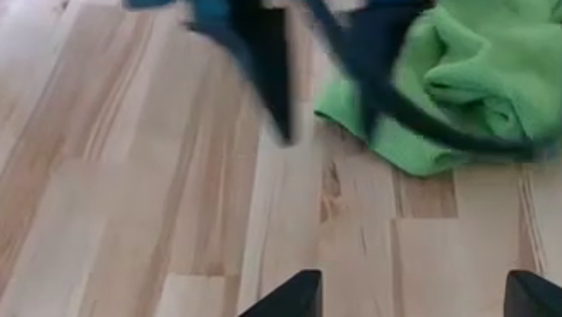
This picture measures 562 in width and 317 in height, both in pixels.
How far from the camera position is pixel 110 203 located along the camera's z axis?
1.210 ft

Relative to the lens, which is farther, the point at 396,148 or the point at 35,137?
the point at 35,137

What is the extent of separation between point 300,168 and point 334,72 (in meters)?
0.097

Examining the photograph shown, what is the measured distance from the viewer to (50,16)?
1.635 feet

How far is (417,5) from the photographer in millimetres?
280

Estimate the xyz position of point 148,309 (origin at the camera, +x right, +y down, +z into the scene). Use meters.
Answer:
(-0.073, 0.085, 0.320)

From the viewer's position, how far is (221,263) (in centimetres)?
33.4

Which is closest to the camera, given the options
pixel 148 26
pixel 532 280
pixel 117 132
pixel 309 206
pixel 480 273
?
pixel 532 280

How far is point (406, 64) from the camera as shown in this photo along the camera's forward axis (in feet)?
1.309

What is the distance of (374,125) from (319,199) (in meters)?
0.061

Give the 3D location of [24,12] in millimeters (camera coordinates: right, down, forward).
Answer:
(-206, -118, 504)

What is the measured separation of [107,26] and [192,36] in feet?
0.233

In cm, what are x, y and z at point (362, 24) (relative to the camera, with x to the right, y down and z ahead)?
(4.1, -6.6, 27.9)

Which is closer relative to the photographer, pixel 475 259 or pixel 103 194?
pixel 475 259

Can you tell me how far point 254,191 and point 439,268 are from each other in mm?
128

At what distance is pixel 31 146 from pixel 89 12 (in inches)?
5.73

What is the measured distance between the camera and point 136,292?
1.072 feet

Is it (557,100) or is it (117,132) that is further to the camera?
(117,132)

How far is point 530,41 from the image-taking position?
396 mm

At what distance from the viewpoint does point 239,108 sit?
16.27 inches

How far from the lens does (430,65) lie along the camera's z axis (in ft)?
1.329

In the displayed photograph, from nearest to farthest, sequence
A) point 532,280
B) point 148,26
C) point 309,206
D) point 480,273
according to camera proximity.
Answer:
point 532,280 < point 480,273 < point 309,206 < point 148,26
